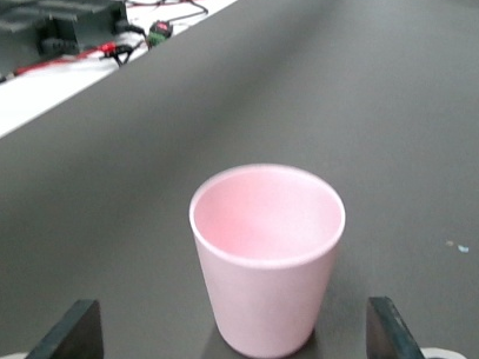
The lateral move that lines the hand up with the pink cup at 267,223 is 1.2cm to the right.
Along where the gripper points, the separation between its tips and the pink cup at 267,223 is 9.8cm.
